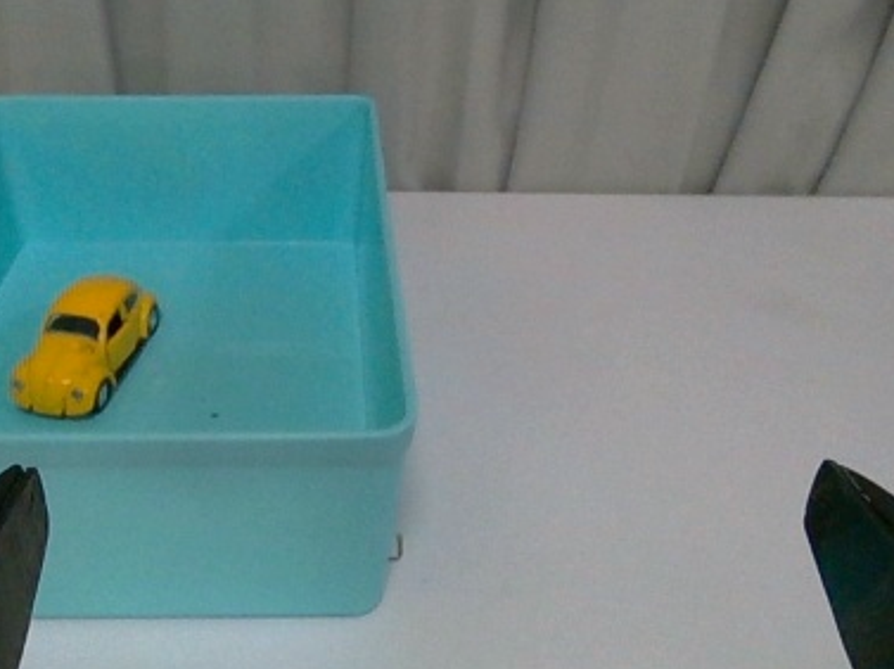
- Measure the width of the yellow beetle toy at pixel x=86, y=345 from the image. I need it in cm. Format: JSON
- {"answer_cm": 5}
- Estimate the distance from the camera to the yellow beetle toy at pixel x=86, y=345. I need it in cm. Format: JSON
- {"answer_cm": 46}
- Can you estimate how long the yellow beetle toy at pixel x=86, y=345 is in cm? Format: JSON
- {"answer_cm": 8}
